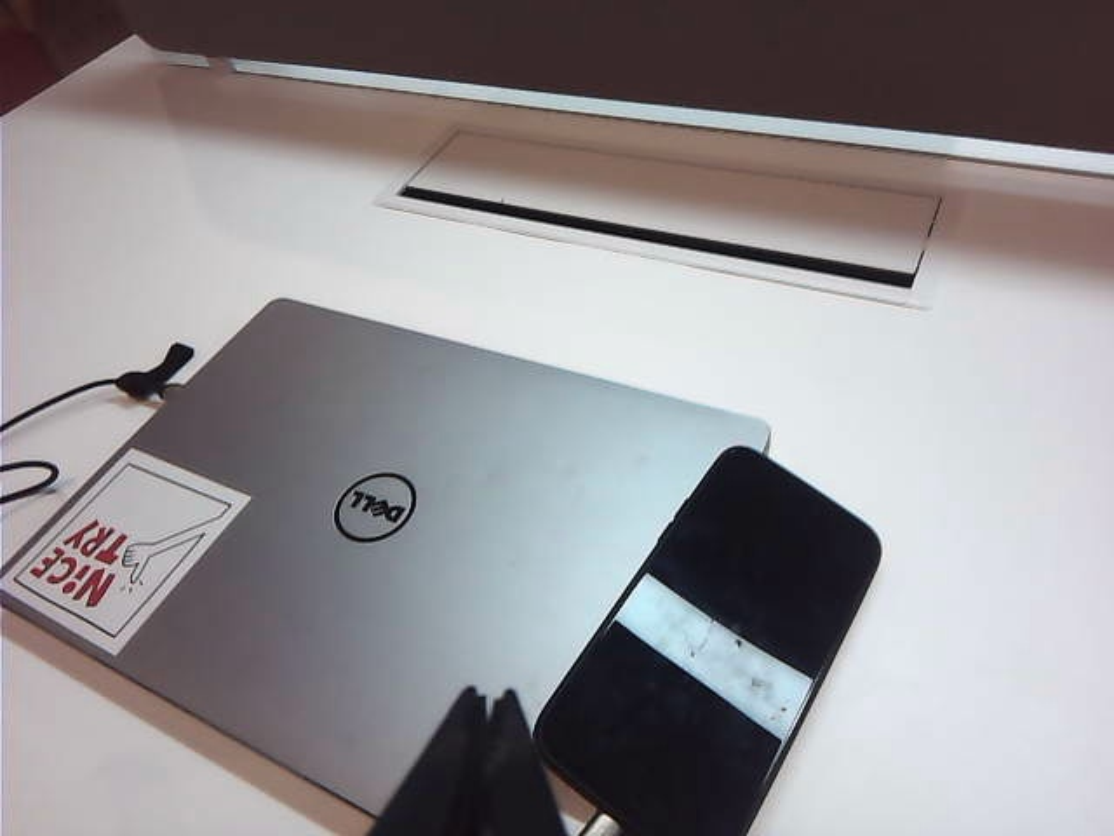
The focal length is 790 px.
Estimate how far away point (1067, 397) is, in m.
0.393
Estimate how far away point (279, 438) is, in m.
0.421
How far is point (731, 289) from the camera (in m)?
0.482
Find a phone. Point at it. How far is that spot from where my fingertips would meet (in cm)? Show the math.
Where the fingertips would meet: pixel (493, 723), depth ≈ 9.6 cm
Phone: pixel (723, 636), depth ≈ 30.8 cm
Forward = object depth - fingertip depth = 30.8 - 9.6 = 21.2 cm
Right of the fingertips ≈ 6.9 cm
Down from the fingertips ≈ 4.9 cm
Straight-line distance = sqrt(forward^2 + right^2 + down^2) = sqrt(21.2^2 + 6.9^2 + 4.9^2) = 22.8 cm
